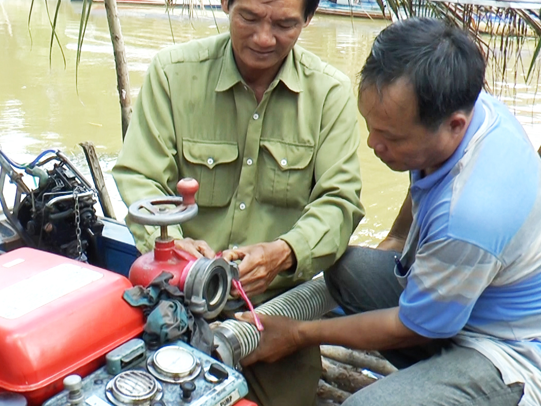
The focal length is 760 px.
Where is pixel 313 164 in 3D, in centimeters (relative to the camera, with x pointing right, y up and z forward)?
(14, 13, 253)

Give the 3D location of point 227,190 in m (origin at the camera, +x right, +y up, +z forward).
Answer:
(-0.15, 0.04, 2.58)

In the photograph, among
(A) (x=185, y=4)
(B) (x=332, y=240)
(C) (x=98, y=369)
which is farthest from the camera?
(A) (x=185, y=4)

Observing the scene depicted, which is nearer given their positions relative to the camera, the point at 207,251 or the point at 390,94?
the point at 390,94

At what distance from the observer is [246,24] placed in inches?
90.5

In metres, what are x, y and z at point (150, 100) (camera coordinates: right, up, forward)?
(-0.40, 0.34, 2.50)

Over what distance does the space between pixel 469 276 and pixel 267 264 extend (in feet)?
2.19

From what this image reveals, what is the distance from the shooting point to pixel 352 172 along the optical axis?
2496 mm

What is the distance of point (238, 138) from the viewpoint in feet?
8.39

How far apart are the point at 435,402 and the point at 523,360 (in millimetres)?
233

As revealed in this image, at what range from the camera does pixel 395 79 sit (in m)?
1.72

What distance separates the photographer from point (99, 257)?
419cm

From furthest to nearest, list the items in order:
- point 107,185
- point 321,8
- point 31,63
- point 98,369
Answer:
point 321,8 → point 31,63 → point 107,185 → point 98,369

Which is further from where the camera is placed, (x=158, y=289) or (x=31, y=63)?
(x=31, y=63)

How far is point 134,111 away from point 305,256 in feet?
2.55

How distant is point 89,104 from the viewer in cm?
981

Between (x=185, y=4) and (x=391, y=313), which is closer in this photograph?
(x=391, y=313)

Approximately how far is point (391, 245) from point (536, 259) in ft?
3.50

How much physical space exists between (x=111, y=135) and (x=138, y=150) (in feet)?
20.7

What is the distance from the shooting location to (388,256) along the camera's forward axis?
2449mm

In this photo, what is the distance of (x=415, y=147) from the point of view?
1785mm

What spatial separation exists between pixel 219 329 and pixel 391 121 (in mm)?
623

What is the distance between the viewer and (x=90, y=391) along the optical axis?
4.59 feet
